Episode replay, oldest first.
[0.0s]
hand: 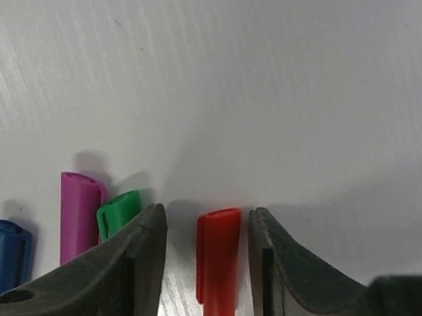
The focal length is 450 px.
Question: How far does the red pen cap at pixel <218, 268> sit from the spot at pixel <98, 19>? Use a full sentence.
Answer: Taking depth into account, the spot at pixel <98, 19> and the red pen cap at pixel <218, 268> are 9.0 cm apart.

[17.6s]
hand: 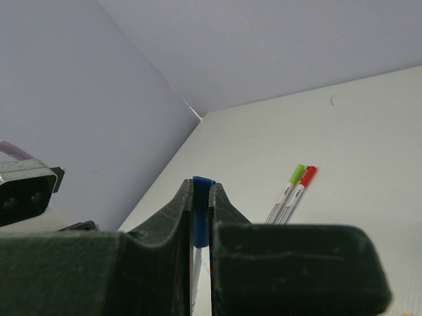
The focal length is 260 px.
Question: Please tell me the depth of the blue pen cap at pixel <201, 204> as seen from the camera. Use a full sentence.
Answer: The estimated depth of the blue pen cap at pixel <201, 204> from the camera is 14.7 cm.

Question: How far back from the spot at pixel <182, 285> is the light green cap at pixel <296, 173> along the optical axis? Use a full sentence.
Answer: The light green cap at pixel <296, 173> sits deeper in the scene than the spot at pixel <182, 285>, by 36.2 cm.

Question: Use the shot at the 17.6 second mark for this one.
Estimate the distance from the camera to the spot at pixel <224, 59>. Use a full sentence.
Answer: Measured from the camera, the spot at pixel <224, 59> is 69.3 cm away.

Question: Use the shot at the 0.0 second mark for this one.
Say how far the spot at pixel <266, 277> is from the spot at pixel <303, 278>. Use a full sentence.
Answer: The estimated distance from the spot at pixel <303, 278> to the spot at pixel <266, 277> is 1.8 cm.

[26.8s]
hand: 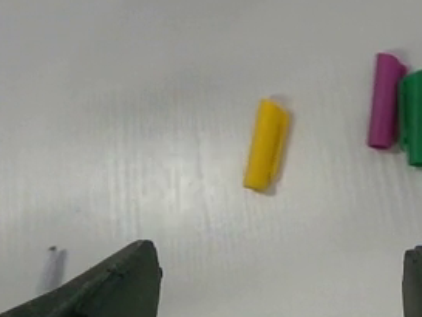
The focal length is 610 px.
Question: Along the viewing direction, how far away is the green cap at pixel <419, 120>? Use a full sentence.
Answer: Measured from the camera, the green cap at pixel <419, 120> is 25.0 cm away.

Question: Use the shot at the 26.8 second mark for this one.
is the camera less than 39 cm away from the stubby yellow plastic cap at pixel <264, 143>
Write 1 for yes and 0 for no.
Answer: 1

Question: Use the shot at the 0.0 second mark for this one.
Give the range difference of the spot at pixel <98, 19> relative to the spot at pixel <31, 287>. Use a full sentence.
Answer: The spot at pixel <98, 19> sits deeper in the scene than the spot at pixel <31, 287>, by 6.2 cm.

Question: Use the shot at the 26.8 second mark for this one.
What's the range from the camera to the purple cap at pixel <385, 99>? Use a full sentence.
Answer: The distance between the lens and the purple cap at pixel <385, 99> is 25.8 cm.

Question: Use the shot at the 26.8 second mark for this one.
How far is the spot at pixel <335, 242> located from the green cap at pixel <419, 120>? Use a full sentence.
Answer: The segment joining the spot at pixel <335, 242> and the green cap at pixel <419, 120> has a length of 6.4 cm.

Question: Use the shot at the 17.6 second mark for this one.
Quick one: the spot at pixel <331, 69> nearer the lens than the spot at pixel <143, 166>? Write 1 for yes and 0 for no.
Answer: 1

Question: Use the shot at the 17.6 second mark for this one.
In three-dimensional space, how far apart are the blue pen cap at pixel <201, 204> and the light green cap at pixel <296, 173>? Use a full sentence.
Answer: From the blue pen cap at pixel <201, 204> to the light green cap at pixel <296, 173> it is 33.8 cm.

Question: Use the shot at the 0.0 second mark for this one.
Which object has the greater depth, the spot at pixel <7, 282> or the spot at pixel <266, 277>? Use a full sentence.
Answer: Of the spot at pixel <7, 282> and the spot at pixel <266, 277>, the one with the larger depth is the spot at pixel <7, 282>.

